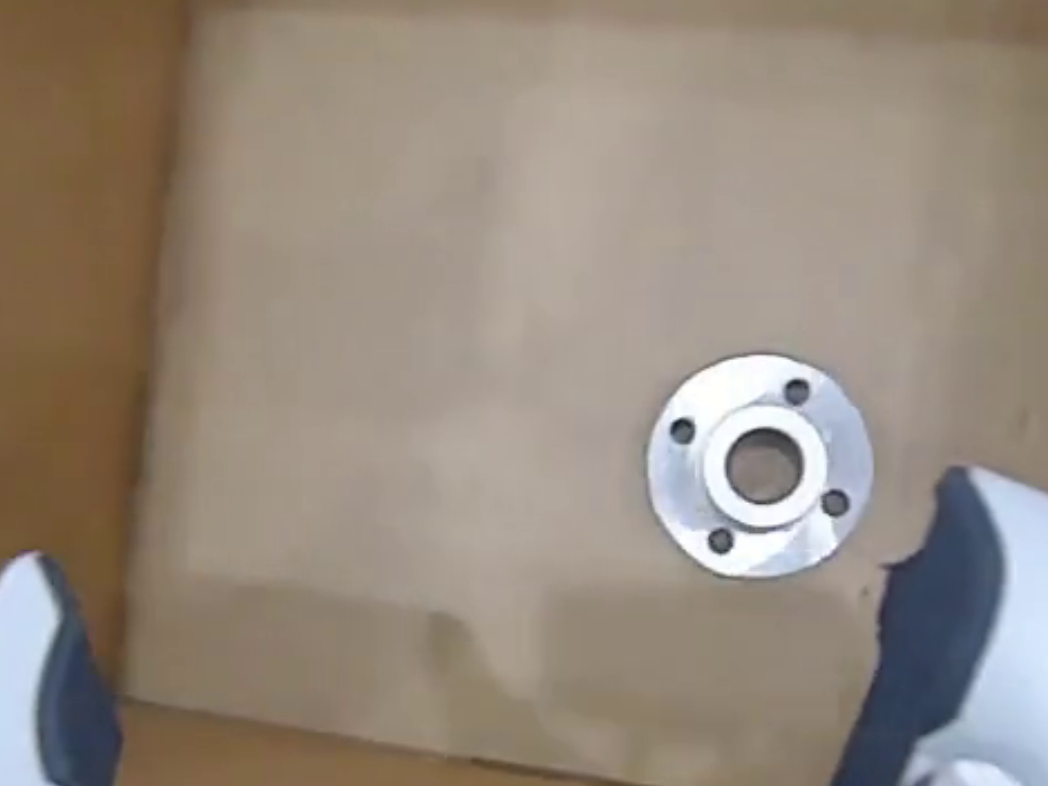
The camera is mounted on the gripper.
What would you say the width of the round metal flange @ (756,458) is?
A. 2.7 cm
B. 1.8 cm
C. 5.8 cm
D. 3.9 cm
C
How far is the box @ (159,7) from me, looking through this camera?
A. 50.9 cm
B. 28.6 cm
B
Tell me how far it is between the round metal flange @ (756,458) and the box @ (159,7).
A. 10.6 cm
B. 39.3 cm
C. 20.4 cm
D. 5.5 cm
C
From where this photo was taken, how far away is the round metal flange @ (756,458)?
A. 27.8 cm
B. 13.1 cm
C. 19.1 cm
A
